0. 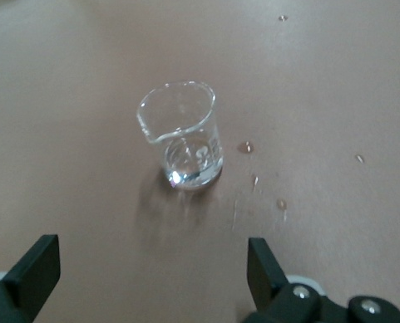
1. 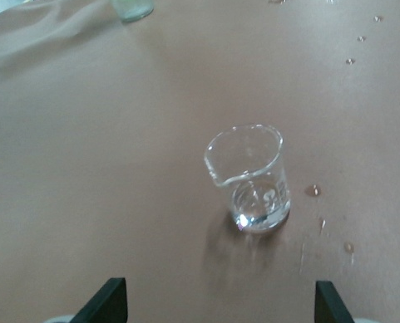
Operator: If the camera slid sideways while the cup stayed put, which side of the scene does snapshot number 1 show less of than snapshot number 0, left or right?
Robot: right
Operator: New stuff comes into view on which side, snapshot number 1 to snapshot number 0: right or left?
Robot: right
